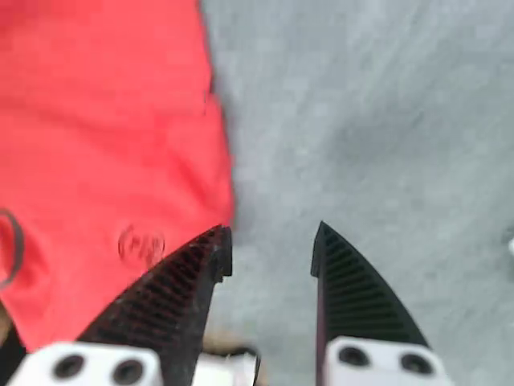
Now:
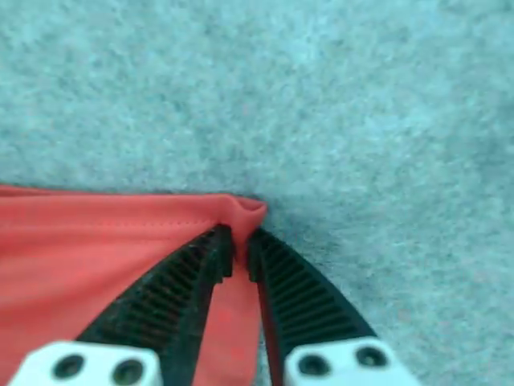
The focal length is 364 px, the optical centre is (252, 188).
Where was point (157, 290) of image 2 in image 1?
on the gripper
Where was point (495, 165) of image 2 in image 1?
out of view
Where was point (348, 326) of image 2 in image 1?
on the gripper
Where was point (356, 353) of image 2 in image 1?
on the gripper
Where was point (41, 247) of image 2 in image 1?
out of view
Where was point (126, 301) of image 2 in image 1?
on the gripper
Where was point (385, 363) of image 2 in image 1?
on the gripper
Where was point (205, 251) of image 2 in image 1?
on the gripper
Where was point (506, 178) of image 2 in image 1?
out of view
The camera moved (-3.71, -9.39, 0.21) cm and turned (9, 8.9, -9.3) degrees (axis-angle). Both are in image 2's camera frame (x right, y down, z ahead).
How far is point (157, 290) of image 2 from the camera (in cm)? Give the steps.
In image 1: it moves with the camera, so can't triangulate
Depth ≈ 9.7 cm
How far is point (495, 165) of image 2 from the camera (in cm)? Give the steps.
In image 1: out of view, so can't triangulate
Depth ≈ 10.7 cm
